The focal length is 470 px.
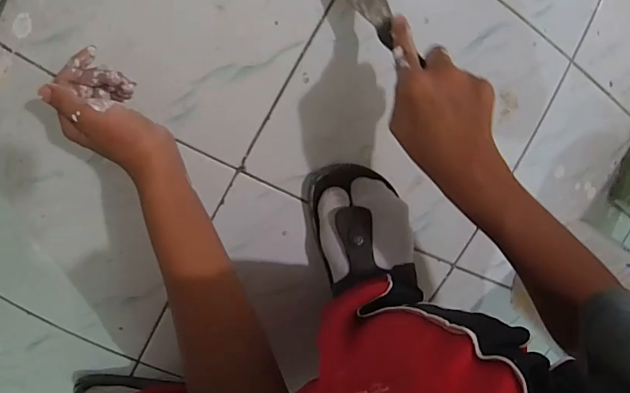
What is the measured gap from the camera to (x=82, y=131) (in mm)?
324

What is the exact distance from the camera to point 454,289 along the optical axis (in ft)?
1.980

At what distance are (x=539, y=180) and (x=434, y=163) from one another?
0.290 meters

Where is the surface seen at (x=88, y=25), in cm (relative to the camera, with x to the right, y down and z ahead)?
(-21.9, -15.5, 39.0)

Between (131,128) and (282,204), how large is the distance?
0.205 m

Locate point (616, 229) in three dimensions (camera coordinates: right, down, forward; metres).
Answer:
(0.475, 0.073, 0.637)

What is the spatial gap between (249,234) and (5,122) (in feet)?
0.949

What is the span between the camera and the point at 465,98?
1.111 feet

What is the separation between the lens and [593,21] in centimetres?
49.1

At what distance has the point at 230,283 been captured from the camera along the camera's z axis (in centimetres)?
35.8

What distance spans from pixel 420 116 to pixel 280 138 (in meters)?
0.172

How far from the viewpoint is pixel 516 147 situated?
1.752 feet

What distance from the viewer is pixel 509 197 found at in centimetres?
33.9

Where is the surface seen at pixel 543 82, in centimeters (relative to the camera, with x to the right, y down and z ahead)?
(27.6, -12.8, 50.6)

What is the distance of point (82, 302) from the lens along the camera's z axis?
1.653 ft

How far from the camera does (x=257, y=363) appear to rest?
1.161 feet
